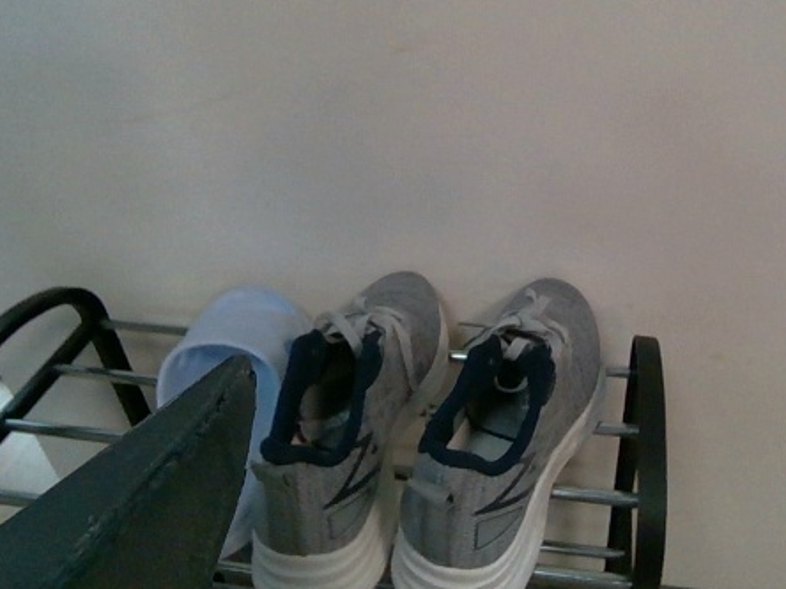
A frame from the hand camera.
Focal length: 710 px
The distance separating the grey sneaker at x=461, y=531 from the fingertips is 32.1 cm.
